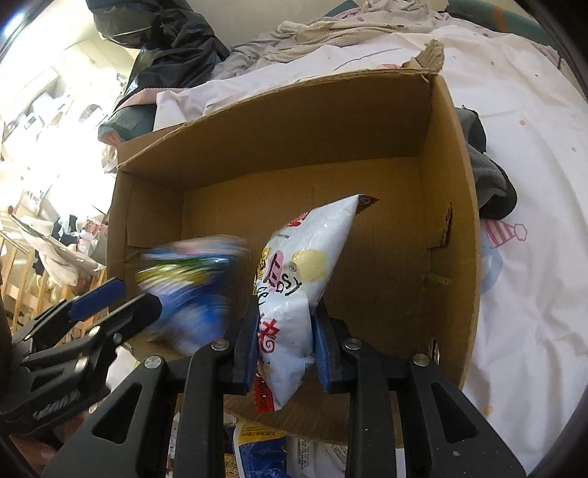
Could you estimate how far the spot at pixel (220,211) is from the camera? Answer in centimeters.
24.0 cm

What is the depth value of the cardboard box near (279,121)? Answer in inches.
5.1 in

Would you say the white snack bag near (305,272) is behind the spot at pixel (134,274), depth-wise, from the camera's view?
No

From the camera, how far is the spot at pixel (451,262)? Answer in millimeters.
92 mm

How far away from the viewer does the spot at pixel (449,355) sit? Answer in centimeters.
7.9 cm

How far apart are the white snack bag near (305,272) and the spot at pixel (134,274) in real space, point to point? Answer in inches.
8.1 in

